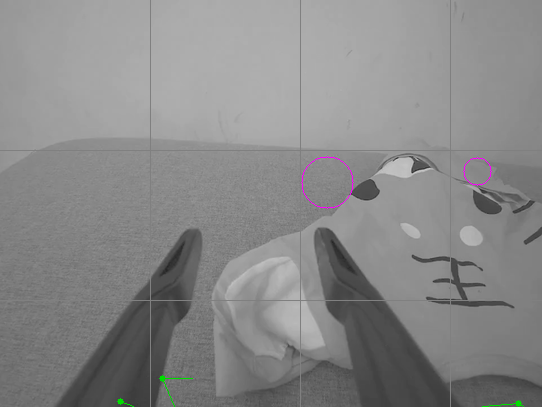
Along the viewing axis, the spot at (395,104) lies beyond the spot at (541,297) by 34.1 cm.
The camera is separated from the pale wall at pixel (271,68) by 50.9 cm.
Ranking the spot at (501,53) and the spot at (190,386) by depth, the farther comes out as the spot at (501,53).
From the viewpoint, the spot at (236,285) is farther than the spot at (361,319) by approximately 7.9 cm.
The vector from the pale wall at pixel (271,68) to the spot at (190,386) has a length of 50.1 cm.
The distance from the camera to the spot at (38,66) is 52.3 cm.
